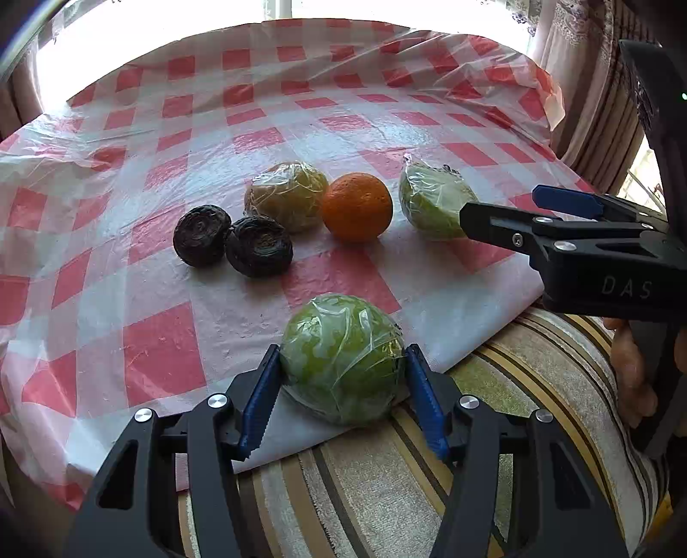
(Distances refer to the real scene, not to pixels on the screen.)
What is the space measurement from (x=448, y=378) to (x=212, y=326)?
0.122m

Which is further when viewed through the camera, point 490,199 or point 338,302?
point 490,199

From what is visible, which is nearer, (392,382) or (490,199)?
(392,382)

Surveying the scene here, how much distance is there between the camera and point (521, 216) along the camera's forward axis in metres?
0.091

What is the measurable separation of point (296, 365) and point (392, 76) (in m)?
0.606

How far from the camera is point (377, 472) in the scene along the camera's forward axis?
0.095 meters

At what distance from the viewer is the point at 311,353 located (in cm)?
9.8

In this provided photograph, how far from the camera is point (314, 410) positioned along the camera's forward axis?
0.336 feet

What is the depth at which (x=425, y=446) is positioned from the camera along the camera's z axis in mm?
100

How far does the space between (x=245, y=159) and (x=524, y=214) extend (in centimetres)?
24.8

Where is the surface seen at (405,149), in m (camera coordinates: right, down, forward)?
(0.066, -0.148, 0.256)

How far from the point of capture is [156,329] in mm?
130

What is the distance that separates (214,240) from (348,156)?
0.158 m

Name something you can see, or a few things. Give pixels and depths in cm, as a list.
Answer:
- checked tablecloth (163, 352): 12.3 cm
- striped cloth (387, 485): 9.0 cm
- wrapped yellow-green fruit (288, 200): 16.0 cm

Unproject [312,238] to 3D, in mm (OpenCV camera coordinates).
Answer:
(-21, -31, 173)

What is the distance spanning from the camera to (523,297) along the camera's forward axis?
15.3cm

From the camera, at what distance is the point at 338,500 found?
0.285 feet

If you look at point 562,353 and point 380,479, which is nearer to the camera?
point 380,479
